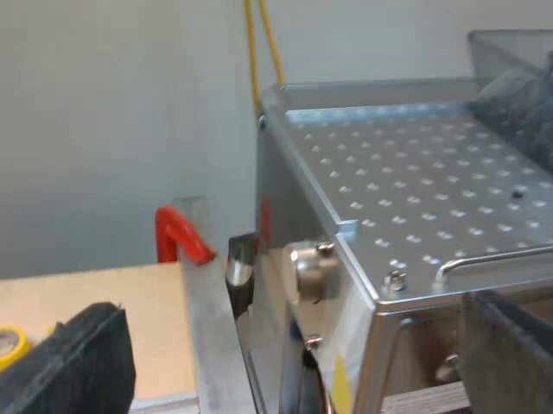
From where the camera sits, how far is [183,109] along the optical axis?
92.6cm

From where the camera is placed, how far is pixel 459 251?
26.6cm

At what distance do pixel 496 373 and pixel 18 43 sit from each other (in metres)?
0.880

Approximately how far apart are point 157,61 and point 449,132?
607 millimetres

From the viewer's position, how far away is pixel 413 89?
0.455m

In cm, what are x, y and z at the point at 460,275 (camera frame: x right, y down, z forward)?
(8.4, 2.6, 24.9)

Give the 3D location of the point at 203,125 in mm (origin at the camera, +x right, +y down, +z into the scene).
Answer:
(-145, -172, 952)

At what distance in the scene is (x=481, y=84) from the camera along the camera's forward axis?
15.76 inches

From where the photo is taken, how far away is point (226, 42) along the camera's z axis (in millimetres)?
870

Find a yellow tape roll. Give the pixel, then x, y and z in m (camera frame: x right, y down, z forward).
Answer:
(9, 345), at (-0.313, 0.144, 0.603)

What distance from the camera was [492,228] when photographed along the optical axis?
11.19 inches

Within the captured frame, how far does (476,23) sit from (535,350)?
1.002 metres

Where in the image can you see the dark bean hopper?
(518, 85)

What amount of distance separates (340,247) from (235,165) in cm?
76.4

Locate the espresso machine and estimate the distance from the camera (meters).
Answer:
(415, 181), 0.327 meters

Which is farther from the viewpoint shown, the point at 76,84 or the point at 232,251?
the point at 76,84

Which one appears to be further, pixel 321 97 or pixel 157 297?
pixel 157 297

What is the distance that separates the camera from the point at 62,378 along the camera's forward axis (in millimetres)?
89

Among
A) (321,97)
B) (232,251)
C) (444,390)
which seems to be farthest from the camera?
(232,251)

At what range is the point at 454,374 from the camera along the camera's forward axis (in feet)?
0.909
